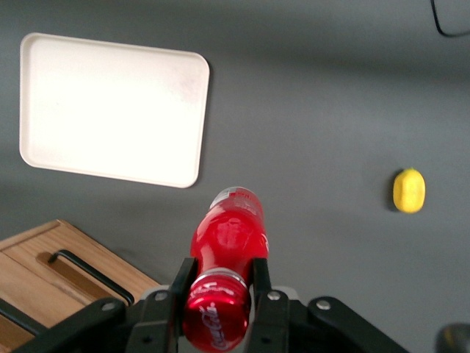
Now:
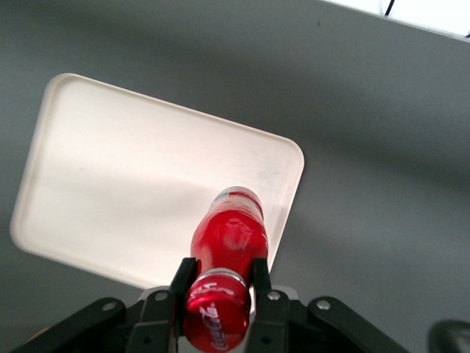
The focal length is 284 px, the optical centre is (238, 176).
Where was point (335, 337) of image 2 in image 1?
on the gripper
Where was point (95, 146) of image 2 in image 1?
[63, 84]
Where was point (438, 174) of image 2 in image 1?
[310, 61]
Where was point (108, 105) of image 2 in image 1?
[65, 52]
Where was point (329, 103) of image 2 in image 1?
[221, 22]
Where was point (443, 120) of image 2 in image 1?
[308, 20]
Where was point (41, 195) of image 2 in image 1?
[34, 126]
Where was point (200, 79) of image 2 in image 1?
[126, 21]
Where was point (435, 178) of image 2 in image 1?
[309, 64]
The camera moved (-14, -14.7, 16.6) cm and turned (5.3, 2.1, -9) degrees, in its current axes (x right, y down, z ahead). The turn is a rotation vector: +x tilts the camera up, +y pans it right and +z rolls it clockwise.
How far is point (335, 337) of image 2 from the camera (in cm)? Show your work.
Match in image 1: it moves with the camera, so can't triangulate
Depth ≈ 9.1 cm
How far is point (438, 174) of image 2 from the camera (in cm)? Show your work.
Match in image 1: (310, 61)
Lens distortion: small
Without the rotation = (310, 61) rotated by (-5.3, -2.1, 9) degrees = (311, 103)
Disparity in x = 311 − 438 = -127 px
Pixels from centre = 311 − 238 = 73 px
Depth = (focal length × move right − pixels from centre × move ahead) / disparity = (284 × (-14) − 73 × 16.6) / (-127) = (-3976 − 1211.8) / (-127) = -5187.8 / (-127) = 40.8 cm
